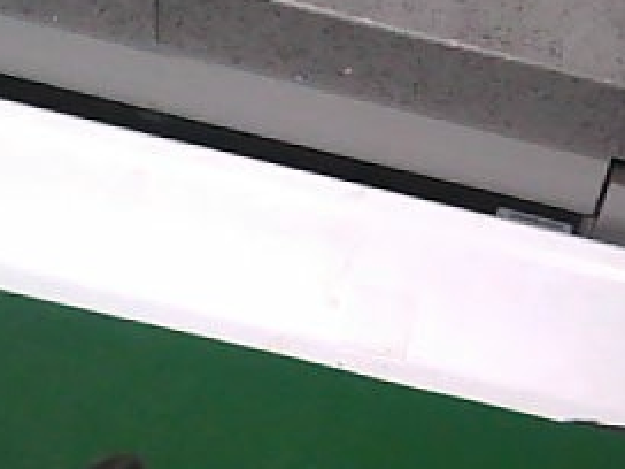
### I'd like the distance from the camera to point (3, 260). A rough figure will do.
51 centimetres.

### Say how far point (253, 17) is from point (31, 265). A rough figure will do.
14 centimetres.

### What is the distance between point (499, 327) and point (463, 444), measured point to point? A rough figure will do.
14 centimetres.

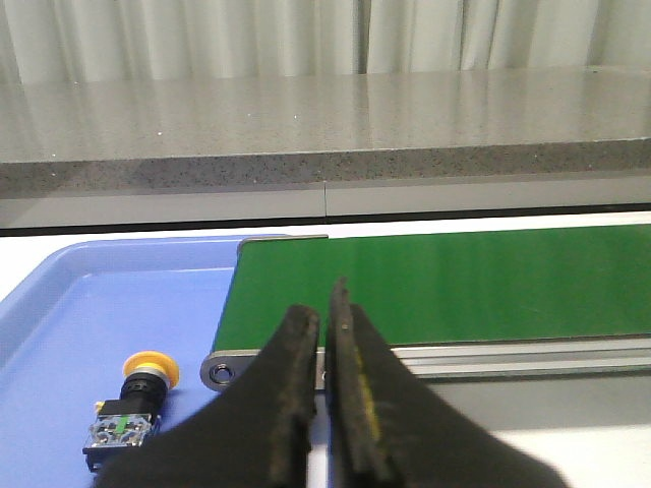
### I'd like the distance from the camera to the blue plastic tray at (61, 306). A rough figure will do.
47 centimetres.

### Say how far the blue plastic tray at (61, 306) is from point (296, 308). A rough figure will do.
44 centimetres.

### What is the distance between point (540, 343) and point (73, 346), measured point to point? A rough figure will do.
36 centimetres.

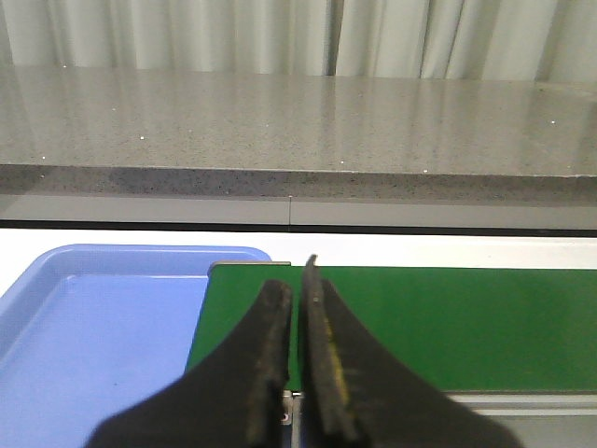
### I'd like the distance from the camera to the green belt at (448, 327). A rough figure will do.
37 centimetres.

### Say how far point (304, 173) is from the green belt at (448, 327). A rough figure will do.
29 centimetres.

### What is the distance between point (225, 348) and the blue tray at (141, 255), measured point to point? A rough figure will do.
48 centimetres.

